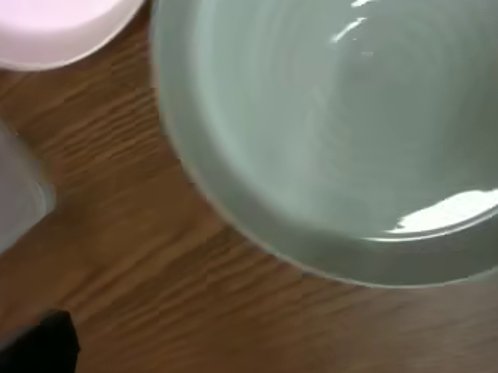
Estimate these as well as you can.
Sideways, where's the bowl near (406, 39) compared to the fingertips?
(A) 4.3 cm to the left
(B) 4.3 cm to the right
(B) 4.3 cm to the right
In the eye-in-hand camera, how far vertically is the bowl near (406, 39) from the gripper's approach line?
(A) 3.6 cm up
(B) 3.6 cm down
(A) 3.6 cm up
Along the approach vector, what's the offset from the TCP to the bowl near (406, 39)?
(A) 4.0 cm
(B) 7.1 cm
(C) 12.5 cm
(C) 12.5 cm
